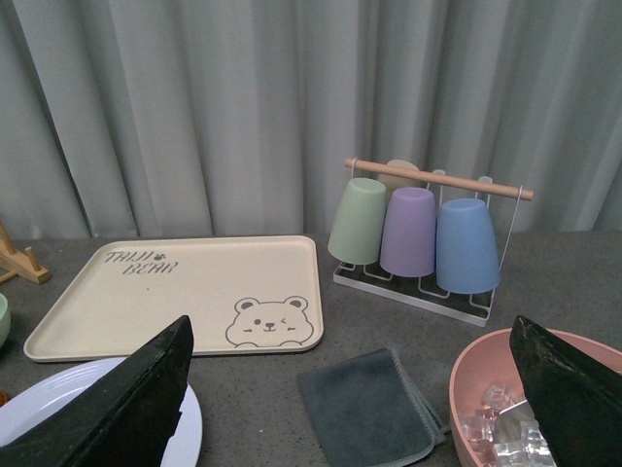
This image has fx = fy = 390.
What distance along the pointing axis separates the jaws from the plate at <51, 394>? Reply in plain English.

Estimated 19.4 cm.

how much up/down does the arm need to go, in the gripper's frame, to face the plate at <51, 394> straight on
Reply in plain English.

A correction of 27.9 cm down.

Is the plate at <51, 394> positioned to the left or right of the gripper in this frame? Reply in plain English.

The answer is left.

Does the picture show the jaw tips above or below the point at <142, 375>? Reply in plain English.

The jaw tips appear above the point at <142, 375> in the picture.

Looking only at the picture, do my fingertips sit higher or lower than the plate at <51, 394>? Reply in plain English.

The fingertips are higher in the picture.

